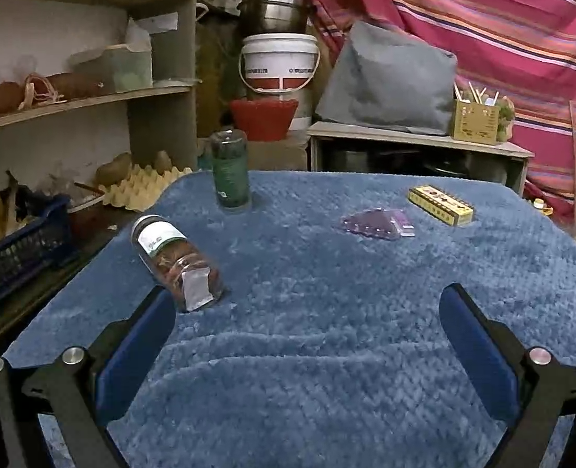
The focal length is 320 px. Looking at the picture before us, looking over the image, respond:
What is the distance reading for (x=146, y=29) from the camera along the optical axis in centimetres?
79.1

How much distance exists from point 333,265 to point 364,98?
2.793 feet

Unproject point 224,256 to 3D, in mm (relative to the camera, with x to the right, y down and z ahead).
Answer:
(-78, 29, 397)

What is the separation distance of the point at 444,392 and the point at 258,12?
4.067 feet

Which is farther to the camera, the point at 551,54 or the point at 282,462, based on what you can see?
the point at 551,54

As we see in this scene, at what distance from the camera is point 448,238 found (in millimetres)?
425

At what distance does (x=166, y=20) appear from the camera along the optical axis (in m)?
0.774

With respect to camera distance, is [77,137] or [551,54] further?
[551,54]

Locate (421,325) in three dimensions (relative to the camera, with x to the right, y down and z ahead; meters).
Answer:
(0.122, 0.087, 0.275)

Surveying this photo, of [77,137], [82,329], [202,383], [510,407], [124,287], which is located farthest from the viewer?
[77,137]

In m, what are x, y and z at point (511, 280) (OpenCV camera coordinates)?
(0.266, 0.064, 0.319)

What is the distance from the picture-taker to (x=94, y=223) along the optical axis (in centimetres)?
62.7

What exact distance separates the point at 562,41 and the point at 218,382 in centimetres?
175.1

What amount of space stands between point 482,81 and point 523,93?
0.230 meters

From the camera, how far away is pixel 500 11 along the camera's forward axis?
90.4 cm

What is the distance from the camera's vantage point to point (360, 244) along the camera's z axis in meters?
0.423

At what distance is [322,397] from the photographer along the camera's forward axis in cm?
21.3

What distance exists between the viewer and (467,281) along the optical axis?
1.080ft

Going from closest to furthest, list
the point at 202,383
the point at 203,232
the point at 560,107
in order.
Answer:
the point at 202,383 → the point at 203,232 → the point at 560,107

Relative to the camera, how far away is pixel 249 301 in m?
0.319

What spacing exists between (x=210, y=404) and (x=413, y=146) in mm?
1072

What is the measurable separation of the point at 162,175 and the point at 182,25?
1.520ft
